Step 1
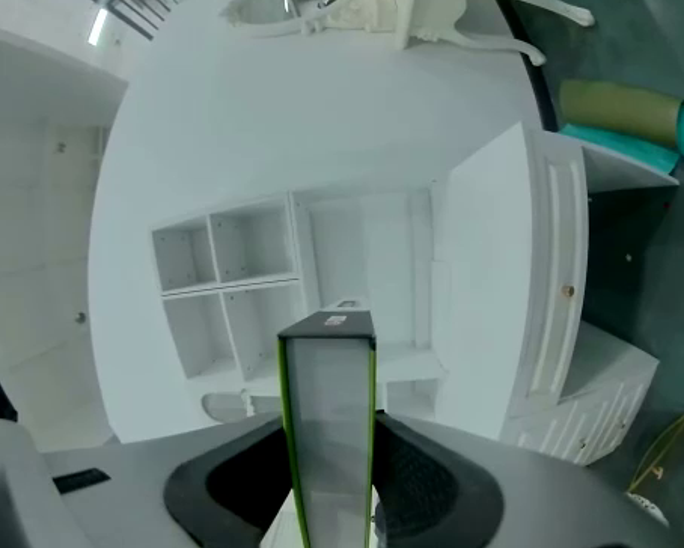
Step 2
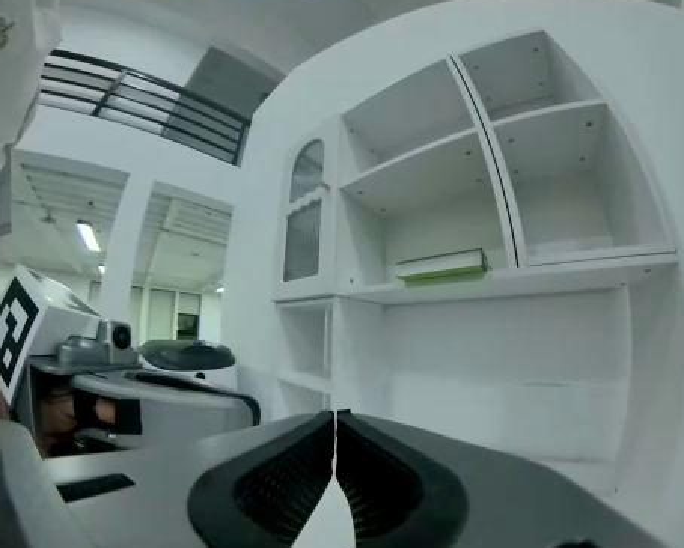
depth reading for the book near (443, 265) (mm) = 381
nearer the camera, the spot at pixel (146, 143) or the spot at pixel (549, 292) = spot at pixel (549, 292)
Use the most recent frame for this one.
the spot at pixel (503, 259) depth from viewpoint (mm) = 526
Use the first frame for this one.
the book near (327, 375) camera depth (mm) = 84
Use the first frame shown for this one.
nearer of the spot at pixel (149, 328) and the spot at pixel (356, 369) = spot at pixel (356, 369)
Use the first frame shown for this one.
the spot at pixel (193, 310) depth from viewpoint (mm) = 967
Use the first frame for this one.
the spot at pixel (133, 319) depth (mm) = 1099
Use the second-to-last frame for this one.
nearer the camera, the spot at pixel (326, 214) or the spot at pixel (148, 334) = spot at pixel (326, 214)
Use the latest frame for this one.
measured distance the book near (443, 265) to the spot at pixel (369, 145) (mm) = 665
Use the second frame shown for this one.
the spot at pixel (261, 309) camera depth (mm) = 1351
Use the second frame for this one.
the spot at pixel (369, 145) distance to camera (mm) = 828
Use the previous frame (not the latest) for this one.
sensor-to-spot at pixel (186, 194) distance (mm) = 953
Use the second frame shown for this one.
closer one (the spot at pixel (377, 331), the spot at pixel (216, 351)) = spot at pixel (377, 331)
